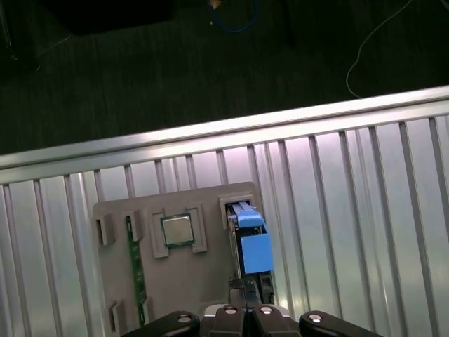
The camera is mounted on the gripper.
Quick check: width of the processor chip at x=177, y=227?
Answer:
Roughly 3.4 cm.
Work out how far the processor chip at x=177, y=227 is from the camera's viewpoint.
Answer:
Roughly 33.0 cm.
